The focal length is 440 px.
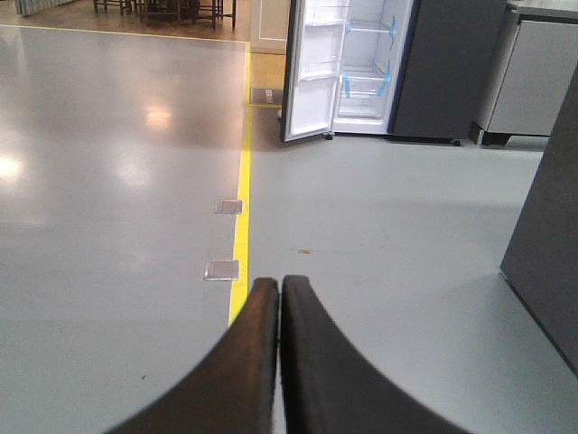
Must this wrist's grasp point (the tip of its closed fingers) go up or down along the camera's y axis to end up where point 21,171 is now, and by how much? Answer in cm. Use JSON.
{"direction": "up", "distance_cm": 15.9}

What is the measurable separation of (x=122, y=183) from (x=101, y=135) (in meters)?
0.65

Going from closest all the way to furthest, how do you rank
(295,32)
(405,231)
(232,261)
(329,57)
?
(232,261) < (405,231) < (295,32) < (329,57)

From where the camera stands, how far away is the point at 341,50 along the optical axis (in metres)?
2.45

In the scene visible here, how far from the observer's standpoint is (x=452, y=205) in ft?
6.88

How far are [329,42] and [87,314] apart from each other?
5.884 feet

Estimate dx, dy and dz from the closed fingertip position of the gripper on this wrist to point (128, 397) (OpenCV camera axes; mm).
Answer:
(-364, 456, 980)

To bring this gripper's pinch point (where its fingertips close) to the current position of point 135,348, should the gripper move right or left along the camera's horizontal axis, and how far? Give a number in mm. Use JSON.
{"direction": "left", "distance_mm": 389}

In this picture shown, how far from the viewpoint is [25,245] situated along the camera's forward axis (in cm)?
161.7

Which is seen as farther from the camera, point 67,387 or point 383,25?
point 383,25

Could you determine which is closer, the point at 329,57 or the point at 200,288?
the point at 200,288

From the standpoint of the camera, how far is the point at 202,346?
4.112 feet

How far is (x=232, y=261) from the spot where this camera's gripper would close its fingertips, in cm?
150.2

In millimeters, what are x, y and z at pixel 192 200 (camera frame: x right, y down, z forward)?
(-376, 7, 1974)

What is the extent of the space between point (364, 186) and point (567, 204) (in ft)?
3.21

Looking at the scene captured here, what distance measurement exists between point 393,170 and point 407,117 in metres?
0.48

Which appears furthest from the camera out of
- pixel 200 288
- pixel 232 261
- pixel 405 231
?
pixel 405 231

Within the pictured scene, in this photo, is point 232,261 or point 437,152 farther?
point 437,152

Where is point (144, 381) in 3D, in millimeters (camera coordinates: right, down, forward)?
(-340, 464, 1144)

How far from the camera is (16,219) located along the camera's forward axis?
1.76 meters

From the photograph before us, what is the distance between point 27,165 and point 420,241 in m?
1.85

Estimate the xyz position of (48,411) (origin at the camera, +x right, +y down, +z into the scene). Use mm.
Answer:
(-537, 499, 1054)

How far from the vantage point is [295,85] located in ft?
7.77

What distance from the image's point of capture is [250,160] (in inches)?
94.34

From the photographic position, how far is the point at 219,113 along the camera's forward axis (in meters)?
3.04

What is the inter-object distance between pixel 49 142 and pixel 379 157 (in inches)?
71.60

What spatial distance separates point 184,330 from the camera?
1301mm
